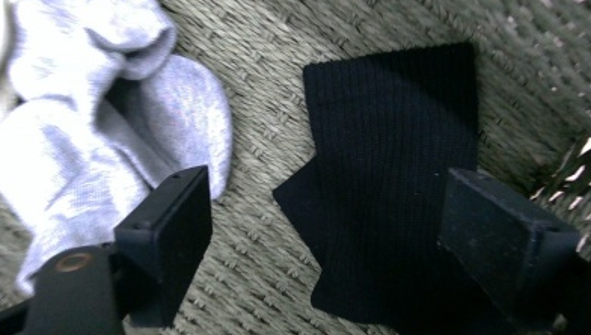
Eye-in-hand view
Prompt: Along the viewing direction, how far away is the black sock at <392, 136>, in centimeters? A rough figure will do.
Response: ~14 centimeters

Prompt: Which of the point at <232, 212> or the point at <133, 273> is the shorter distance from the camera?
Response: the point at <133, 273>

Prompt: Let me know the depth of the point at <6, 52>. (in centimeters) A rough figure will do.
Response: ~14 centimeters

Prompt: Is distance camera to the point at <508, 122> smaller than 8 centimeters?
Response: no

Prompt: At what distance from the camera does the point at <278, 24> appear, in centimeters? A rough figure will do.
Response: ~15 centimeters

